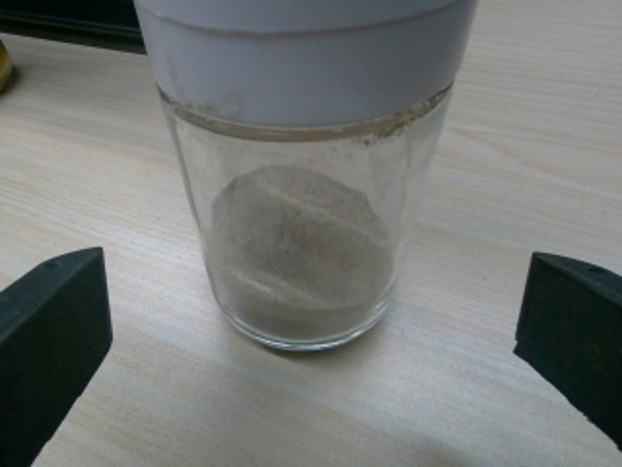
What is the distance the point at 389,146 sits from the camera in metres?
0.097

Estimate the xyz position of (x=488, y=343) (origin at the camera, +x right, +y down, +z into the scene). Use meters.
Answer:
(0.064, 0.040, 0.160)

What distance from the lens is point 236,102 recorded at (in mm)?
85

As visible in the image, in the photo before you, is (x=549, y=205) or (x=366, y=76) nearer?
(x=366, y=76)

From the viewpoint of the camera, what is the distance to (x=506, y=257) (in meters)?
0.188

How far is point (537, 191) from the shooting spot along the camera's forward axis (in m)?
0.217

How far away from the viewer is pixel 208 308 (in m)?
0.168

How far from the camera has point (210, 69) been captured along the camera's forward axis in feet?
0.267

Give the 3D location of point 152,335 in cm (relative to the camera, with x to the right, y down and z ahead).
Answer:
(-6.1, 3.9, 15.8)

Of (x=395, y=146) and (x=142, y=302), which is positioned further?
(x=142, y=302)

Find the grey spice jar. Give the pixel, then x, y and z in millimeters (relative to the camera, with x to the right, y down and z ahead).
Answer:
(304, 166), at (-2, -15, 94)

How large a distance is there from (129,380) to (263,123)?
110 millimetres

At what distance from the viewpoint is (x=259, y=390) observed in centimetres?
14.5

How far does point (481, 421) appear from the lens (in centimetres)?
14.1

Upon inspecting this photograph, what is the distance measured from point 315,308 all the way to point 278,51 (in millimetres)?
80

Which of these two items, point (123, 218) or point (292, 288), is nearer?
point (292, 288)

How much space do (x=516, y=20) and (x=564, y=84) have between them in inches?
4.26

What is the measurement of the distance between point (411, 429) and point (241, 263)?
7.7cm
